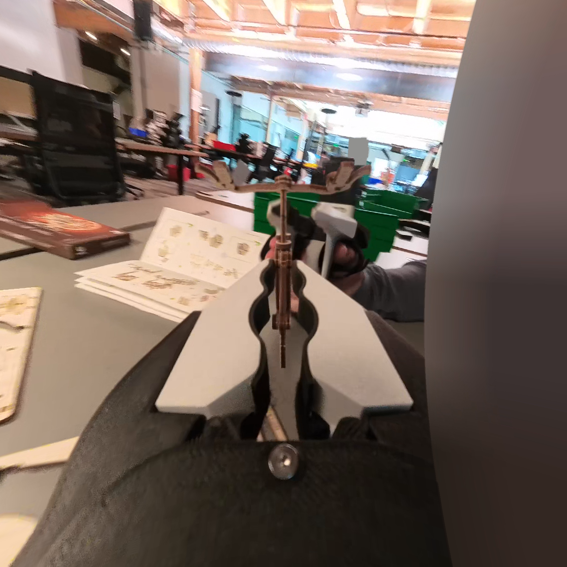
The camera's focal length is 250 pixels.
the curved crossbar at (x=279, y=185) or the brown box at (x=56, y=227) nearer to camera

The curved crossbar is closer.

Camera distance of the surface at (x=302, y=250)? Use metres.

It's about 0.256 m away.

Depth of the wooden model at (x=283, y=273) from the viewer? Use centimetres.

About 13.6 cm.

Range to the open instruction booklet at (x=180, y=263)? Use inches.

Its depth is about 13.7 in.

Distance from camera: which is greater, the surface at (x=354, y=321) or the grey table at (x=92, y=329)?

It's the grey table at (x=92, y=329).

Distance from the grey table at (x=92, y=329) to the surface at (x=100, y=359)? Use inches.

Roughly 1.7 in in a straight line.

